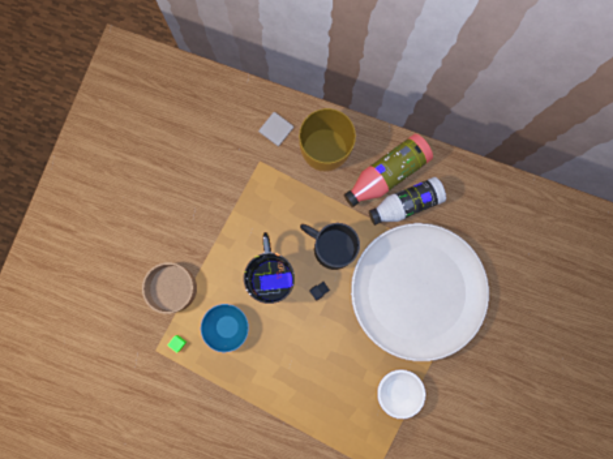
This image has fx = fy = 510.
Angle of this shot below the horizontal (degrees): 82
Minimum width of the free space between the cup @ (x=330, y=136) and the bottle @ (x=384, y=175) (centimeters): 4
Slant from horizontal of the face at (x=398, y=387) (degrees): 2
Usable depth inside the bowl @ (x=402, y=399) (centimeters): 3
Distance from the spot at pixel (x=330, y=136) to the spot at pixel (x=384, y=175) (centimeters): 14
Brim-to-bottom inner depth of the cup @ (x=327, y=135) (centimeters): 8
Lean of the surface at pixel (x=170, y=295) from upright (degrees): 90
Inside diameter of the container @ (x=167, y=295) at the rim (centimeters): 8
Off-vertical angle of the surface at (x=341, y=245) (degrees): 90
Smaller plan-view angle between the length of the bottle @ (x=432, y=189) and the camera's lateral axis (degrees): 23
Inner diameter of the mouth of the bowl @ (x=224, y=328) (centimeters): 8
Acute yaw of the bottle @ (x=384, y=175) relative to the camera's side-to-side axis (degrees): 36
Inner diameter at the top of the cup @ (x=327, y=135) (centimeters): 9
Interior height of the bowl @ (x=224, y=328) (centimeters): 4
